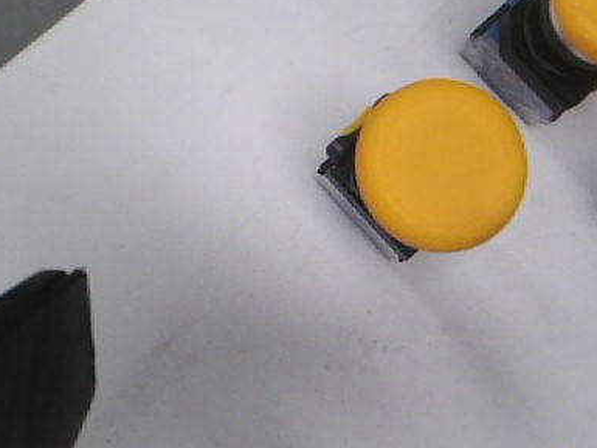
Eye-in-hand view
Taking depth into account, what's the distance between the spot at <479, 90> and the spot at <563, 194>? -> The distance is about 0.09 metres.
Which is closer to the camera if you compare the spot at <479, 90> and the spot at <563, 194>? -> The spot at <479, 90> is in front.
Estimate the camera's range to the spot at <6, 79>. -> That's 0.23 metres.
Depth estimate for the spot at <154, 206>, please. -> Looks like 0.23 metres.
